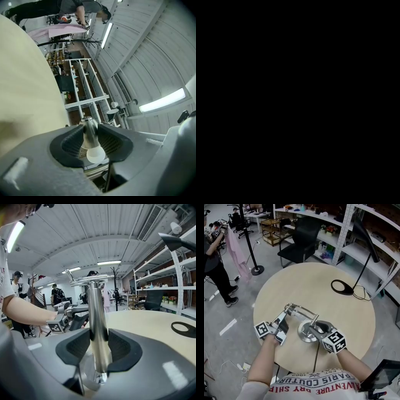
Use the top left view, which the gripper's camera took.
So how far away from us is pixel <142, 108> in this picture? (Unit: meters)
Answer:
I'd say 1.384 m.
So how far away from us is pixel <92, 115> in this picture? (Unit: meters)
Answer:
I'd say 2.031 m.
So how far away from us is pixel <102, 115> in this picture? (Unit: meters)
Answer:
I'd say 2.220 m.
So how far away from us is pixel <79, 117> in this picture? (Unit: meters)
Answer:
I'd say 1.927 m.
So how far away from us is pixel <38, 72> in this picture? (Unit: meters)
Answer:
I'd say 0.165 m.
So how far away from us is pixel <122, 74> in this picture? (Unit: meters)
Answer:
I'd say 2.162 m.
